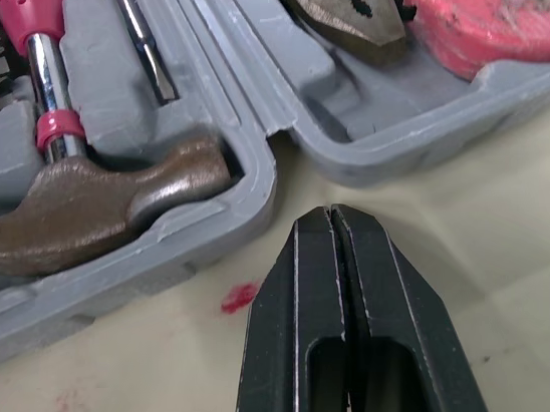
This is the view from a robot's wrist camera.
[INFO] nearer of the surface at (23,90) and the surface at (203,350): surface at (203,350)
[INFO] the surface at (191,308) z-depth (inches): 3.9
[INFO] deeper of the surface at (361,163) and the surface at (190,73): surface at (190,73)
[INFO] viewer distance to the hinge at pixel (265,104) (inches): 3.9
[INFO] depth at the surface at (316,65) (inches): 4.1
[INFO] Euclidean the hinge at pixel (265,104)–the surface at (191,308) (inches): 2.1
